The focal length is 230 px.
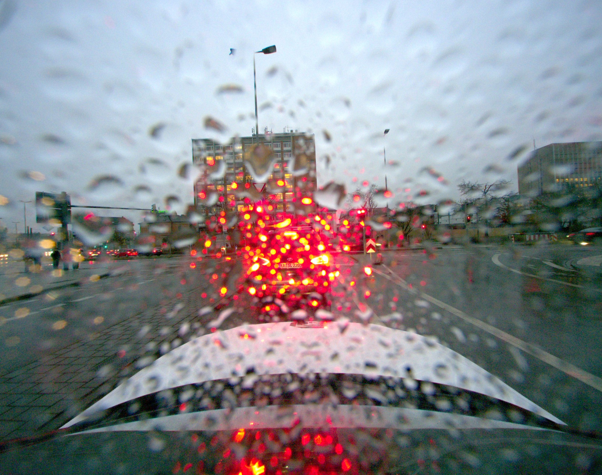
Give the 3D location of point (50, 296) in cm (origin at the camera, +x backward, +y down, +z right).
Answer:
(-734, 193, -831)

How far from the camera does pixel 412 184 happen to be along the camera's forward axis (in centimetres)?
1164

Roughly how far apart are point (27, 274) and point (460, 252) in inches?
1293

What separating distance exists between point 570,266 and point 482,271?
3749mm

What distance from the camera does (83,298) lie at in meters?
6.65

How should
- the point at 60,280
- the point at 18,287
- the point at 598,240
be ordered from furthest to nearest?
1. the point at 598,240
2. the point at 60,280
3. the point at 18,287

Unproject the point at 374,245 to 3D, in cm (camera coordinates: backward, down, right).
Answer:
(-1243, 52, 383)

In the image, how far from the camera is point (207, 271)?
91.7 ft

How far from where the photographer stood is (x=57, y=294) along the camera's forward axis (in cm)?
756

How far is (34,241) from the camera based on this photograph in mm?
53165

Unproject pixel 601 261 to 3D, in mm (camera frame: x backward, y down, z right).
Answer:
(-9512, 1074, 12526)

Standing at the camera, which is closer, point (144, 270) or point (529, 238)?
point (529, 238)

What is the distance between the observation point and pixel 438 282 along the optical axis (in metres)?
7.20

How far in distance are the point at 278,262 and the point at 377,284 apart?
880cm

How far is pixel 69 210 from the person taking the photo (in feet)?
60.6

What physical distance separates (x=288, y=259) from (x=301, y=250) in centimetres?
34

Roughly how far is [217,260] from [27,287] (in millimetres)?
19255

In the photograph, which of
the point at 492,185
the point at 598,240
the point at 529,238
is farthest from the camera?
the point at 492,185

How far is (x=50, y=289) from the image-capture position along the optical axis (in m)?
8.54

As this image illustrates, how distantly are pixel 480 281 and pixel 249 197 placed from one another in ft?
35.7

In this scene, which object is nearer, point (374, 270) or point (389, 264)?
point (374, 270)

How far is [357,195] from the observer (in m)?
12.5

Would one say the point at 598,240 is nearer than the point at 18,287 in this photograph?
No
